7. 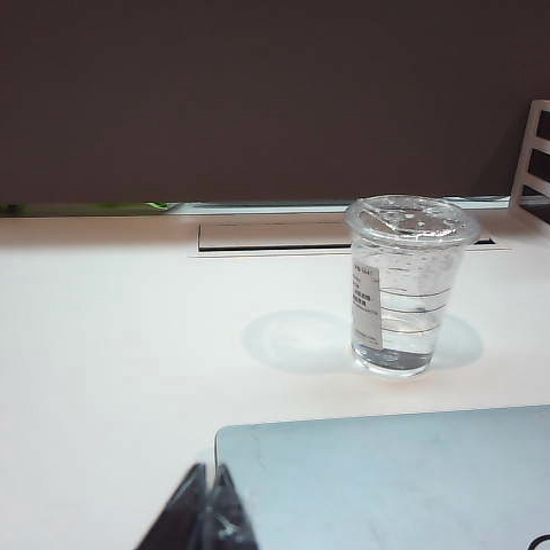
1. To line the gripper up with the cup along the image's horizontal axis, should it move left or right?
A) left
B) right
B)
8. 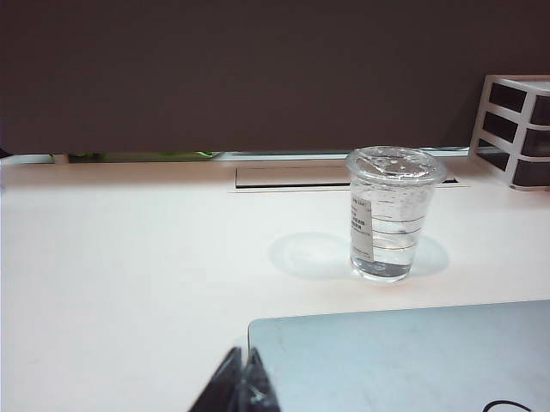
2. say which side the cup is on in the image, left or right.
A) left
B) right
B)
